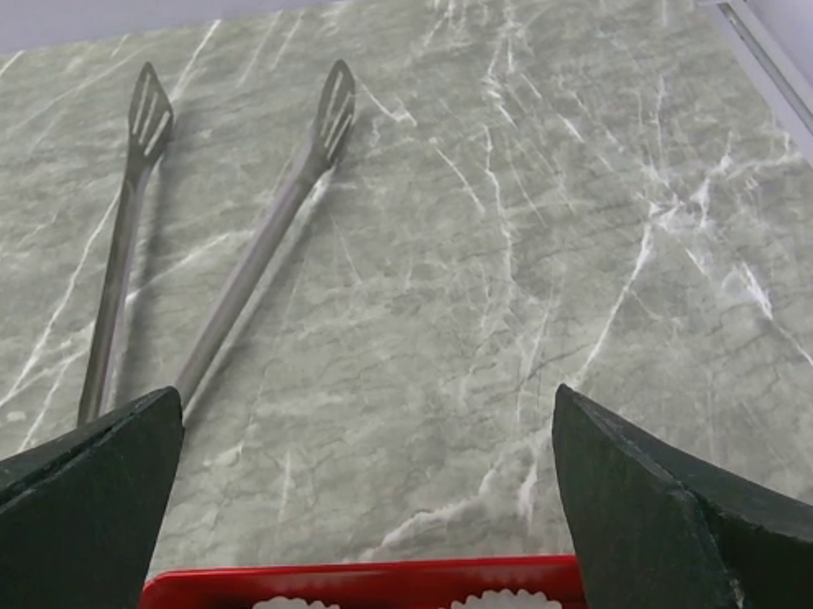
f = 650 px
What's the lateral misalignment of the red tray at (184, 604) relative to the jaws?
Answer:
5.6 cm to the left
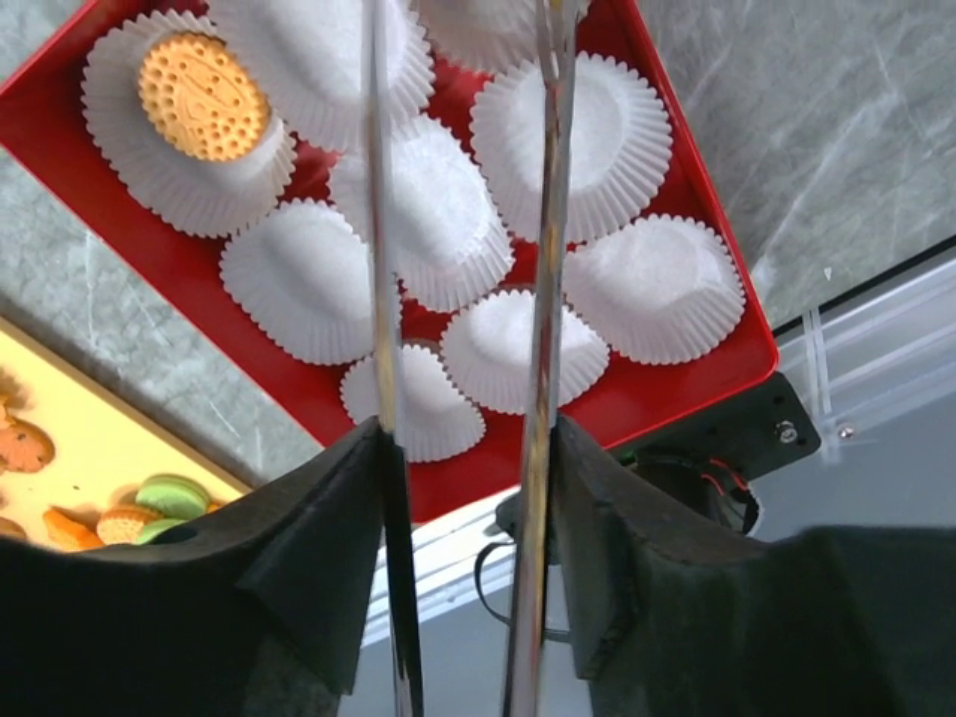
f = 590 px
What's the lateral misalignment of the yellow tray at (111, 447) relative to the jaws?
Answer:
22.8 cm to the left
